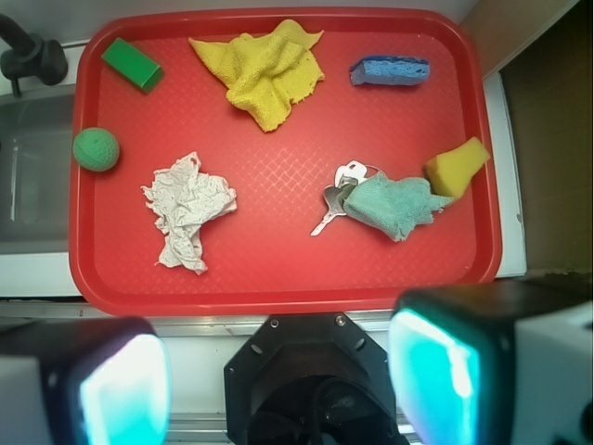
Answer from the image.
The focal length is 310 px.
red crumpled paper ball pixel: No red crumpled paper ball in view
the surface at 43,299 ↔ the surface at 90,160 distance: 16.0 cm
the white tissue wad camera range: 26.9 cm
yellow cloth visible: Yes
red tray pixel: 279,284
